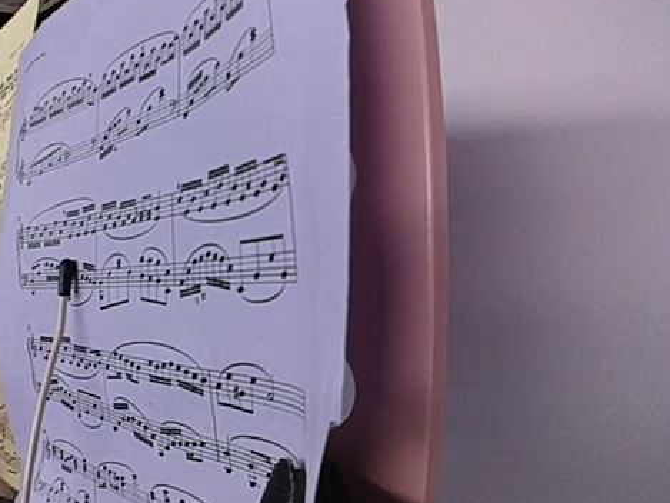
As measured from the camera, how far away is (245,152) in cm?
10.3

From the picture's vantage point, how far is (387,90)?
8.3cm

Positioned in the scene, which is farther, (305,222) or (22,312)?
(22,312)

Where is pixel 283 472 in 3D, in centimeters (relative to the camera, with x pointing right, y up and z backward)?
(-0.9, -4.2, -8.6)

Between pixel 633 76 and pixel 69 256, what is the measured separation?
19.00 inches

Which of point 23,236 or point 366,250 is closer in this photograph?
point 366,250

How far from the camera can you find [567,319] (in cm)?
46.7

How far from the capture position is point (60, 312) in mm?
152

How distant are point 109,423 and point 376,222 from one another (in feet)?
0.369

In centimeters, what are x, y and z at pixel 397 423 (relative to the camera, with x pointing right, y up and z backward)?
(1.1, -3.0, -8.1)

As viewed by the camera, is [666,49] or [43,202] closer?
[43,202]

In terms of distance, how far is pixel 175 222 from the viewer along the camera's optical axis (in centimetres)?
12.0

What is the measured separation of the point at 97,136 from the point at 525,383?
48.9 centimetres

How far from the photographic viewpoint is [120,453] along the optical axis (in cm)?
13.4

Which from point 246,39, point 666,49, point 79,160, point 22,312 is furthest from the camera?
point 666,49

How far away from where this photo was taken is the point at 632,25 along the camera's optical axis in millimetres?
380

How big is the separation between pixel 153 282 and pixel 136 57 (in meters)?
0.070

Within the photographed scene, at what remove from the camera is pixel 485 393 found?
0.517 metres

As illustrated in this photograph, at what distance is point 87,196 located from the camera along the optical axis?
147 mm

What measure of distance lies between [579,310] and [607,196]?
12.0 cm

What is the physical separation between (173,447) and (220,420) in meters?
0.023

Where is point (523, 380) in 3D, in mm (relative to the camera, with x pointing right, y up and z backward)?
(208, -142, -496)

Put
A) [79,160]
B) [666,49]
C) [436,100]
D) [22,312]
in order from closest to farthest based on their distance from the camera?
[436,100] → [79,160] → [22,312] → [666,49]
